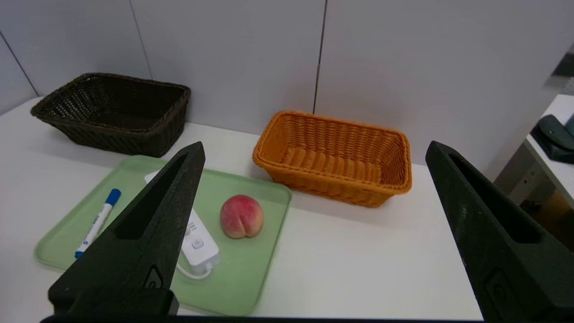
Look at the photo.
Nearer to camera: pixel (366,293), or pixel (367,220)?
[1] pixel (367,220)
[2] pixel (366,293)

[2] pixel (366,293)

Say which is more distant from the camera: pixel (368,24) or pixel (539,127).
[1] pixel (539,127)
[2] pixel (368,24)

[1] pixel (539,127)

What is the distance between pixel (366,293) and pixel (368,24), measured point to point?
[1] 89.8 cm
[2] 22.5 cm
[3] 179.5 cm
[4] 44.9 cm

[4] 44.9 cm

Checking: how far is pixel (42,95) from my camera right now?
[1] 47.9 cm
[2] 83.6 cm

[2] 83.6 cm

